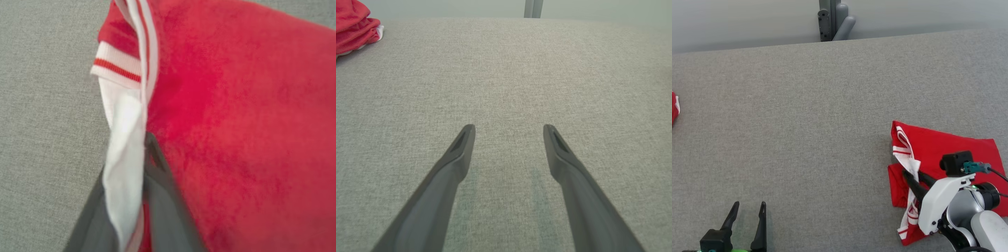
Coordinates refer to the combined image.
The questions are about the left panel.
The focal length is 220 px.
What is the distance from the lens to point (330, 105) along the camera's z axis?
140mm

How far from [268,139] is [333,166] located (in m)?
0.03

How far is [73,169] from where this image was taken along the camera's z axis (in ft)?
0.50

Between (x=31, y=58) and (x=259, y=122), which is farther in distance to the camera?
(x=31, y=58)

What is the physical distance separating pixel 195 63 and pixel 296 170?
3.26 inches

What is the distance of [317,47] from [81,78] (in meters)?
0.17

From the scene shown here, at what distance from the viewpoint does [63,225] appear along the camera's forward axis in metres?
0.14

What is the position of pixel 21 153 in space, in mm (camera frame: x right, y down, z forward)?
(-124, 24, 171)

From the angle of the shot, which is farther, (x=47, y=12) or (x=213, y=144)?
(x=47, y=12)

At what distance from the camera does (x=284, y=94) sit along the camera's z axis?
0.473 feet

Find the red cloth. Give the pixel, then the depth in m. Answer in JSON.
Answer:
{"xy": [266, 140], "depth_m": 0.137}

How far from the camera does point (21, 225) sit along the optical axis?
0.494 feet

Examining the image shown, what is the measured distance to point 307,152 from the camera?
13.4 centimetres

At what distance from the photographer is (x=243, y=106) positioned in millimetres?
142

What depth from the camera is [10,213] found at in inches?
6.15

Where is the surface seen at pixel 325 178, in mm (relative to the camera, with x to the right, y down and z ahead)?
(80, 27, 128)
